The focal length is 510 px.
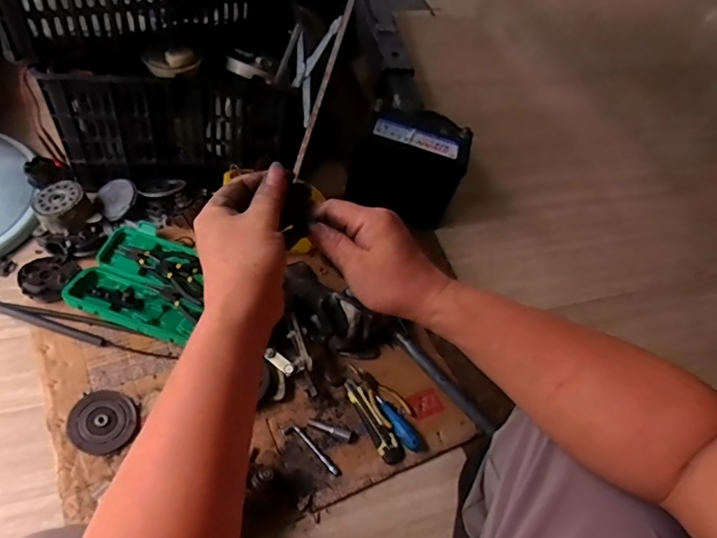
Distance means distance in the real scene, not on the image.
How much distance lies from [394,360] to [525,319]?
0.61 meters

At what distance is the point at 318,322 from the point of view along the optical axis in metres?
0.97

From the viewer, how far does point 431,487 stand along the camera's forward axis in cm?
86.9

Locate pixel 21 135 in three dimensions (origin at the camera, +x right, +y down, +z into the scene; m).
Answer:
(-0.852, -0.337, 1.241)

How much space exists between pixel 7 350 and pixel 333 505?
62.5 centimetres

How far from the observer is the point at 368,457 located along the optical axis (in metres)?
0.86

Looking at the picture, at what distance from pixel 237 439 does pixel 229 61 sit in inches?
37.15

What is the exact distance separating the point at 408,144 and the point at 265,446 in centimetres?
65.8

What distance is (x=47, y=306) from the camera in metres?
0.89

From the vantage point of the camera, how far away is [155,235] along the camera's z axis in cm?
101.4

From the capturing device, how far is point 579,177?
1519 millimetres

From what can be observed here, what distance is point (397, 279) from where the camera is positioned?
1.258 feet

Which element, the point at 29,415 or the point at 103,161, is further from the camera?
the point at 103,161

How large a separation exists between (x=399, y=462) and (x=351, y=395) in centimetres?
14.2

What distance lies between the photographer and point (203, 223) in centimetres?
36.0

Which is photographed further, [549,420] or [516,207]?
[516,207]

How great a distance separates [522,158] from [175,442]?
1430 millimetres

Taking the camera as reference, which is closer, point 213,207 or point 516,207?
point 213,207

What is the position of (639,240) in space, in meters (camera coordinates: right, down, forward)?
(0.759, -0.074, 1.439)

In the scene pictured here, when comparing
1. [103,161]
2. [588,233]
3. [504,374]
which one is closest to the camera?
[504,374]

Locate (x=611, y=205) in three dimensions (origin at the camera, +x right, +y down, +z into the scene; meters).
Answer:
(0.704, -0.174, 1.482)

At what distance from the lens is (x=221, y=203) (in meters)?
0.37

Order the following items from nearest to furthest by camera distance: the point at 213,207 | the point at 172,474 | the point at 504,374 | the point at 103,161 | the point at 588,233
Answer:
the point at 172,474 < the point at 213,207 < the point at 504,374 < the point at 103,161 < the point at 588,233
